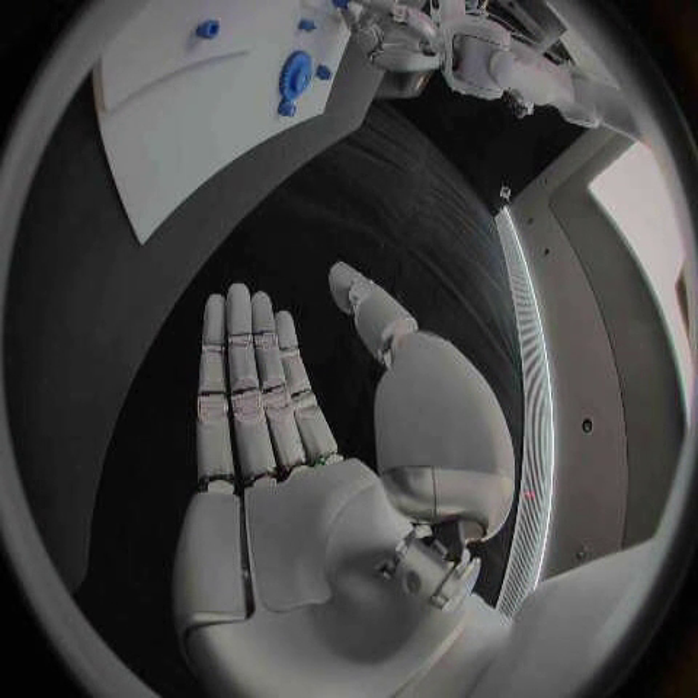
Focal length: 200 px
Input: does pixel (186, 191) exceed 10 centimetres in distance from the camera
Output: yes
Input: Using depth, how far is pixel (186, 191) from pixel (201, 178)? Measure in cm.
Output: 2.2
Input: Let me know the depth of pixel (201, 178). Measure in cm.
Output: 15.1
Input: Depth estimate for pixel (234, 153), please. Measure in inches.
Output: 7.0
